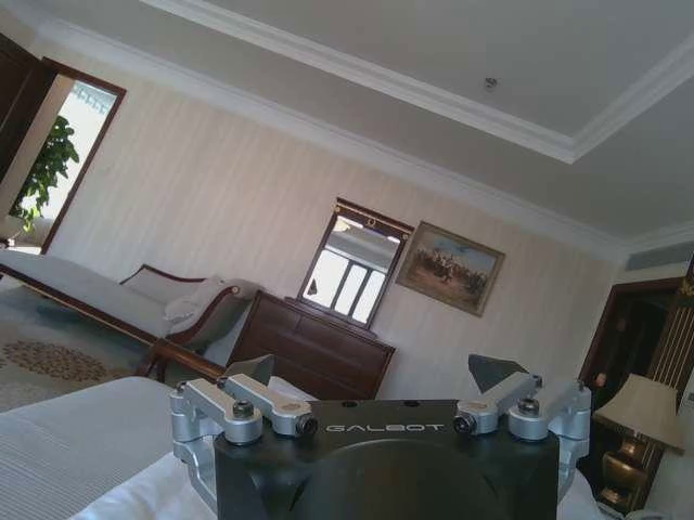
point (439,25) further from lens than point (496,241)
no
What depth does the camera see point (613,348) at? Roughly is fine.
3.5 m
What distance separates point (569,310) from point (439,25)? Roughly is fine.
2.6 m
